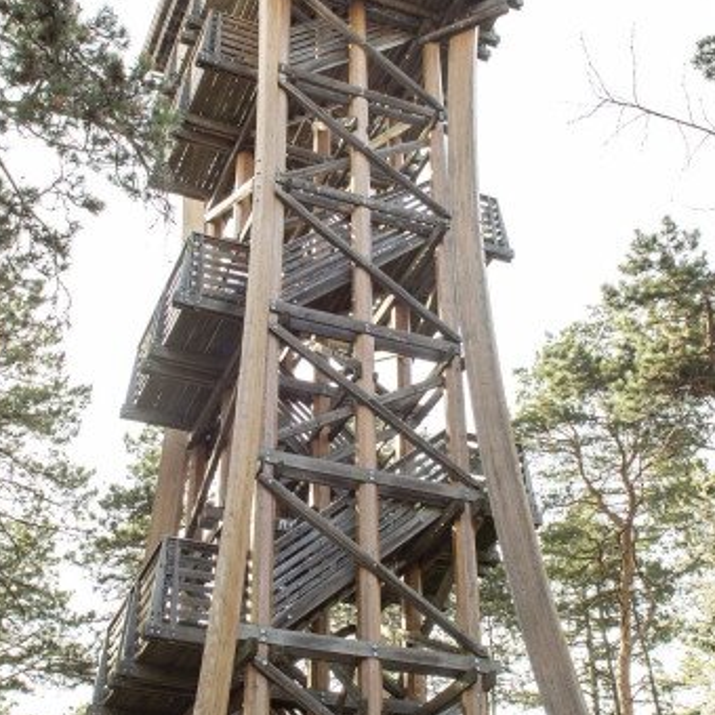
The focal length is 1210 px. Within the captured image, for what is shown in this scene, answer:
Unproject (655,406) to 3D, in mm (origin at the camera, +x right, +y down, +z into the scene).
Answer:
(4819, 807, 19543)

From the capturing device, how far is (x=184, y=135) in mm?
15329

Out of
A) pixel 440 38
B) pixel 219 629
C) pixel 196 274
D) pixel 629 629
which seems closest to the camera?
pixel 219 629

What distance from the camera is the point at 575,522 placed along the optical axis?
21502 mm

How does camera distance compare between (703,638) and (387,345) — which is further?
(703,638)

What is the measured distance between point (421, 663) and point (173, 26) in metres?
11.0

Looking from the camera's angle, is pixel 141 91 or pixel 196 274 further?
pixel 196 274

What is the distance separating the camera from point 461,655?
1077 cm

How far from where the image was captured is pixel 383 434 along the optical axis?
46.7 feet

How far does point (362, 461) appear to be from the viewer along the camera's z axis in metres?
11.4

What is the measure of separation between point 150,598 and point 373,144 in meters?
6.81

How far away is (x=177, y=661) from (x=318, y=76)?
6.67 meters

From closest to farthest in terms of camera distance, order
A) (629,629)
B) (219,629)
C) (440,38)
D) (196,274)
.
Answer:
(219,629) < (196,274) < (440,38) < (629,629)

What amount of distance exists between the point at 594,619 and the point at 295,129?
13740 millimetres

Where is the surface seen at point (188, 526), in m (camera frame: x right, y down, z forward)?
(-2.00, 2.01, 14.17)

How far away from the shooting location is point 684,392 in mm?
19466

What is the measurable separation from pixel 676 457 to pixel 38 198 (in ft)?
43.1

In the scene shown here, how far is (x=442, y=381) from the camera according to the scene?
12622 mm

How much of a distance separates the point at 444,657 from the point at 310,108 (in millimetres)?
6270

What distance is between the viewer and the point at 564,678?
10252mm

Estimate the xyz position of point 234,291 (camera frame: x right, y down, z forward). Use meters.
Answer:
(-1.31, -0.70, 12.86)

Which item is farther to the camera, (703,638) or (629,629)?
(629,629)

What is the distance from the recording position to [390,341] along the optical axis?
41.4 ft
